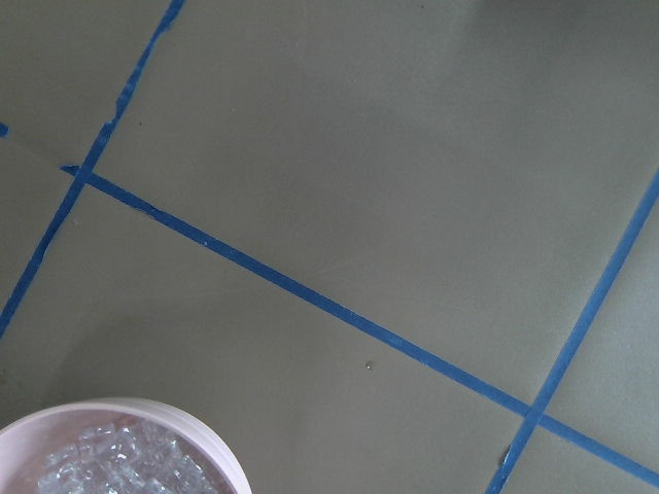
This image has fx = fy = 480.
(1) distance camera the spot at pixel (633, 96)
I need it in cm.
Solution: about 37 cm
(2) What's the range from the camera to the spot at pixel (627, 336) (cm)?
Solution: about 37 cm
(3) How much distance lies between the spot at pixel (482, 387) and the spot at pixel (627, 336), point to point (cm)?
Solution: about 12 cm
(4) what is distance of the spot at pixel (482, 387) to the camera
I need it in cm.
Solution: about 37 cm
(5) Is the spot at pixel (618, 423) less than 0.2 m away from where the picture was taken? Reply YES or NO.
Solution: NO
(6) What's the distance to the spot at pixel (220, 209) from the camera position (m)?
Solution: about 0.38 m
